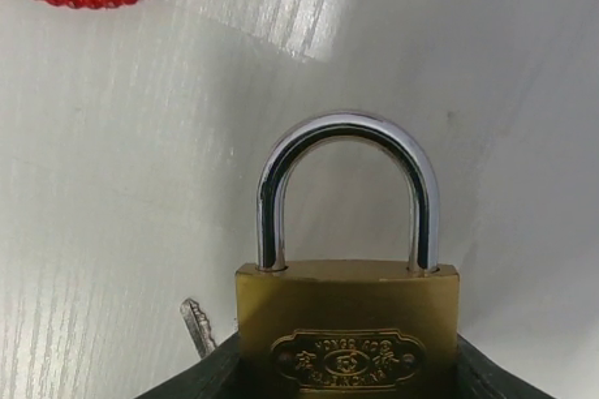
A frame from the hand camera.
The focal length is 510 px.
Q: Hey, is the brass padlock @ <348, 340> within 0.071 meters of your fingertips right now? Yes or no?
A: Yes.
